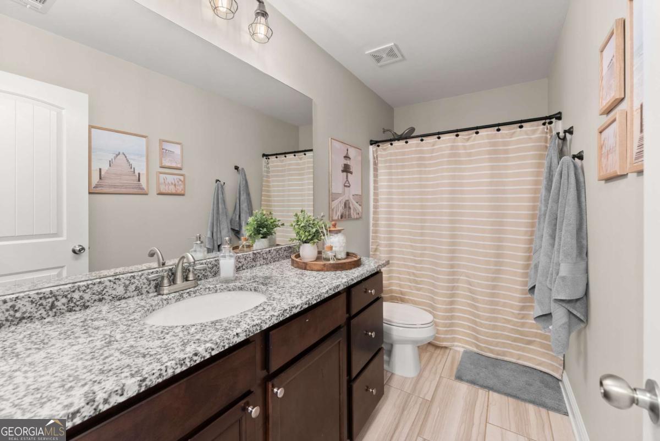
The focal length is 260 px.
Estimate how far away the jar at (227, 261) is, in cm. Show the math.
Endpoints: (227, 237), (227, 280)
True size ≈ 21.0 cm
Apparent size = 280 - 237 = 43 px
Distance from the camera = focal length × true size / apparent size = 260 × 21.0 / 43 = 127.0 cm
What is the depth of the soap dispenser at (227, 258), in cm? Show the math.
Endpoints: (227, 237), (227, 280)
True size ≈ 20.9 cm
Apparent size = 280 - 237 = 43 px
Distance from the camera = focal length × true size / apparent size = 260 × 20.9 / 43 = 126.4 cm
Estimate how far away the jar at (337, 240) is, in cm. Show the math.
Endpoints: (334, 221), (336, 258)
True size ≈ 25.4 cm
Apparent size = √((336 - 334)² + (258 - 221)²) = 37 px
Distance from the camera = focal length × true size / apparent size = 260 × 25.4 / 37 = 178.5 cm
